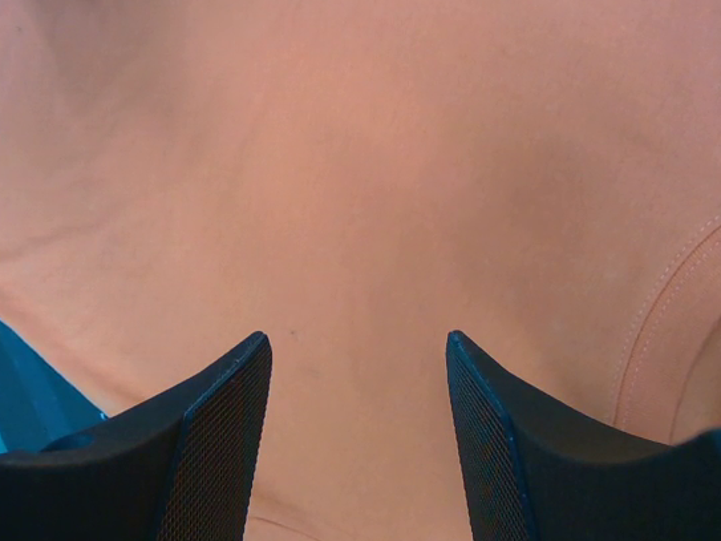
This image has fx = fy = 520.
Estimate the distance from the camera to the surface at x=534, y=379.
Answer: 8.7 inches
I'd like the distance from the camera to the surface at x=170, y=110.
Answer: 12.1 inches
For the collar @ x=691, y=286 and the surface at x=368, y=396, whose distance to the camera is larger?
Answer: The surface at x=368, y=396
Next: the surface at x=659, y=7 or the surface at x=146, y=126, which is closer to the camera?
Answer: The surface at x=659, y=7
How far from the surface at x=576, y=295 is the collar @ x=691, y=286?
Answer: 1.6 inches
How far away from the viewer does the surface at x=363, y=455 sit?
Answer: 10.4 inches
Estimate the distance from the camera to the surface at x=576, y=295.
Answer: 8.2 inches
